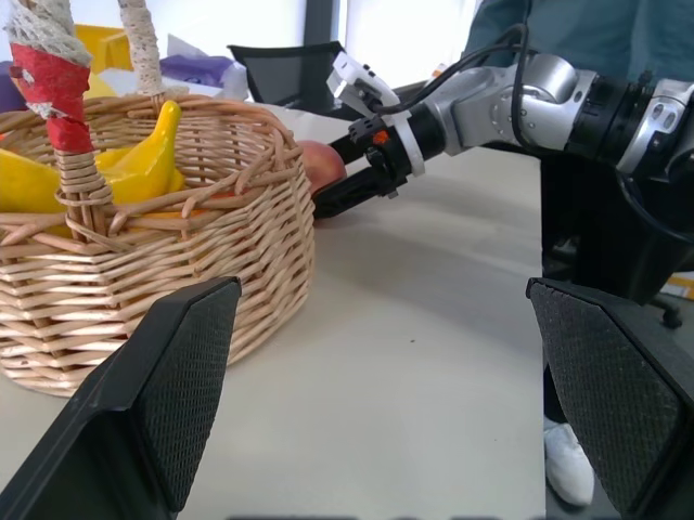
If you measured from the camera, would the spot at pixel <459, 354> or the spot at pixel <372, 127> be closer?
spot at pixel <459, 354>
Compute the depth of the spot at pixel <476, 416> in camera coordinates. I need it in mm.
231
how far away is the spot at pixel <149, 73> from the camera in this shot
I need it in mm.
306
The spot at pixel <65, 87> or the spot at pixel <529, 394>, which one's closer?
spot at pixel <65, 87>
